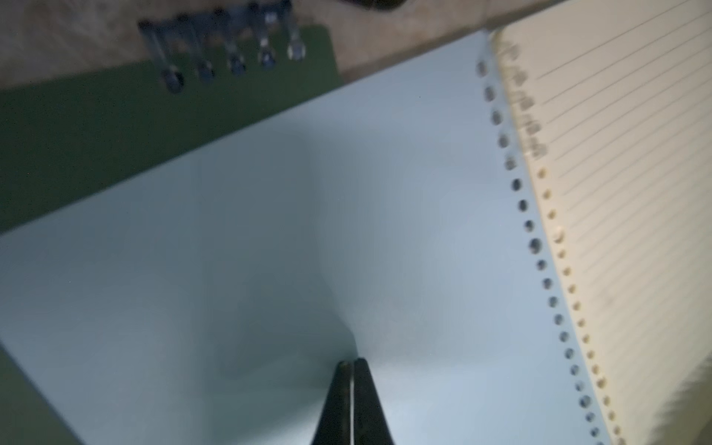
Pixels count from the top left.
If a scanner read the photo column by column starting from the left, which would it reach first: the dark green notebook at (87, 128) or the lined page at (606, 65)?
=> the dark green notebook
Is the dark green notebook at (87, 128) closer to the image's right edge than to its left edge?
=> no
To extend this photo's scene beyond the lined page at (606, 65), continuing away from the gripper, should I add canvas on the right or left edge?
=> right
